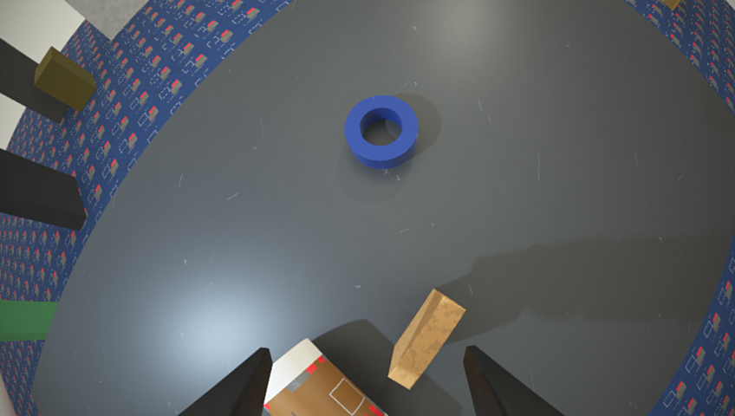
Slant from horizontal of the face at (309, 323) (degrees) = 0
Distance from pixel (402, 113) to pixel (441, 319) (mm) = 148
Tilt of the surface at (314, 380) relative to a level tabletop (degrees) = 50
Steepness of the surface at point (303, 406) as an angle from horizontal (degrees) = 15
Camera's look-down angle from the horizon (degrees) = 76
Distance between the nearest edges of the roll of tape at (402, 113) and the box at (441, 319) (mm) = 95
